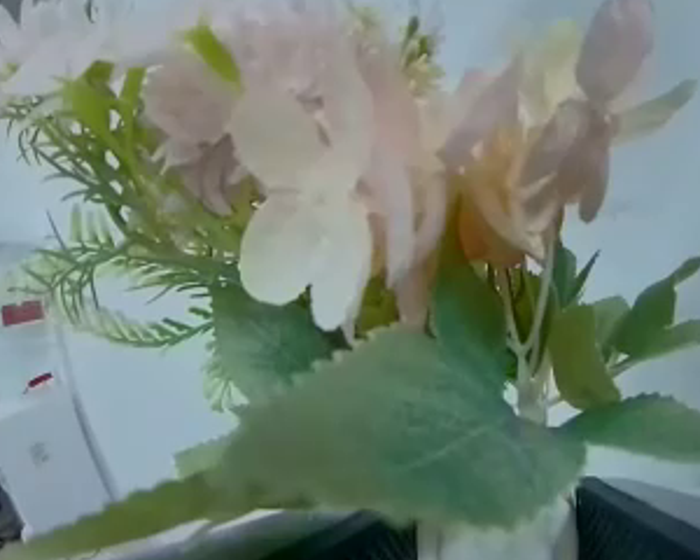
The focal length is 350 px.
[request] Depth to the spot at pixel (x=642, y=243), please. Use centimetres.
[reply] 25.6 centimetres
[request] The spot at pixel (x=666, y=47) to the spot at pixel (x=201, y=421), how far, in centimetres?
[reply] 85.3 centimetres
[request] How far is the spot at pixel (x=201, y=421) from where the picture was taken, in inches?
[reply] 24.8 inches
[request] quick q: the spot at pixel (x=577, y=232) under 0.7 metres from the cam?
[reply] yes
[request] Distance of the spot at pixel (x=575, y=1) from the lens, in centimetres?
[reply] 27.3 centimetres
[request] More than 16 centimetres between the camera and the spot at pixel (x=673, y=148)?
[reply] yes
